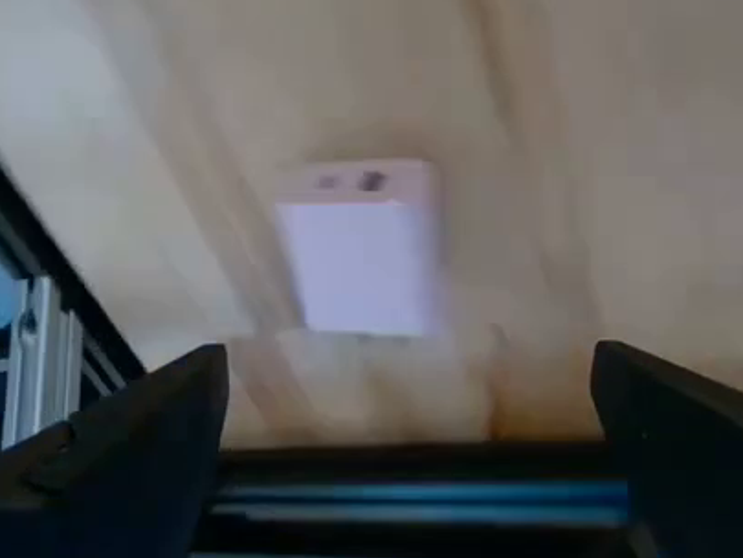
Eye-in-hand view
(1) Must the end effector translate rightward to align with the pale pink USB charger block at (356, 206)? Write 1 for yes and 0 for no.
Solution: 0
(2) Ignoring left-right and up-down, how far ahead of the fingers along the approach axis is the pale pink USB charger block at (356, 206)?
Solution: 2.3 inches
